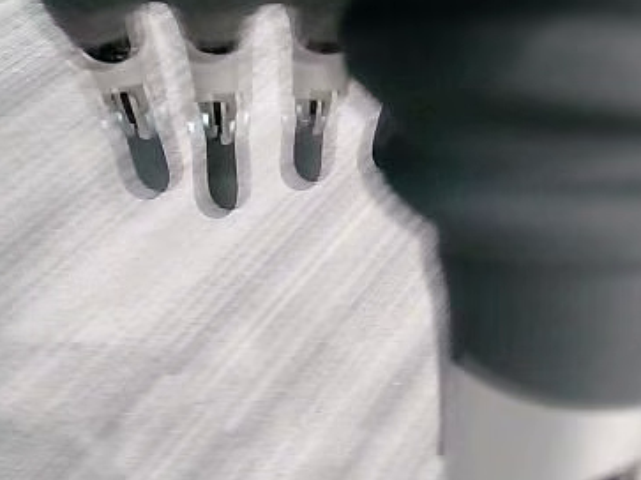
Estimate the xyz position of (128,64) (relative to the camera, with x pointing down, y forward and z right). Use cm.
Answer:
(-4.6, 13.8, -5.1)

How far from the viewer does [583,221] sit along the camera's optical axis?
56 millimetres

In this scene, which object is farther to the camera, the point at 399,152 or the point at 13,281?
the point at 13,281

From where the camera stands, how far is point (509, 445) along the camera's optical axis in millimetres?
73

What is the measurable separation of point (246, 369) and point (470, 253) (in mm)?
533

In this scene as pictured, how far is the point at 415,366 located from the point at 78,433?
0.41 m

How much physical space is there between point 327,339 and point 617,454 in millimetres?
564

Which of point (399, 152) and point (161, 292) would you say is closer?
point (399, 152)

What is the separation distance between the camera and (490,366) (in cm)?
6.8

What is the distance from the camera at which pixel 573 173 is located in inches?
2.19

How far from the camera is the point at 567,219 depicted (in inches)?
2.24

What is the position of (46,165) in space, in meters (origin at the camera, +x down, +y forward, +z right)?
(-0.078, 0.521, -0.282)

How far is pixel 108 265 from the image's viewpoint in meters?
0.52

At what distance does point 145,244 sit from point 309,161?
0.39 metres

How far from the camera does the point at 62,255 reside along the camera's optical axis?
0.51m

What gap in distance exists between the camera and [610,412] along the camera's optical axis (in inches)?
2.60

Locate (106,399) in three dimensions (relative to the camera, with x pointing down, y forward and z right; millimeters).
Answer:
(157, 492, -210)

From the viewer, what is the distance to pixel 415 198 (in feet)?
0.21

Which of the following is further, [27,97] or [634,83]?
[27,97]

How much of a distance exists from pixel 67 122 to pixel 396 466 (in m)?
0.54

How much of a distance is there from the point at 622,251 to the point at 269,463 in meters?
0.56
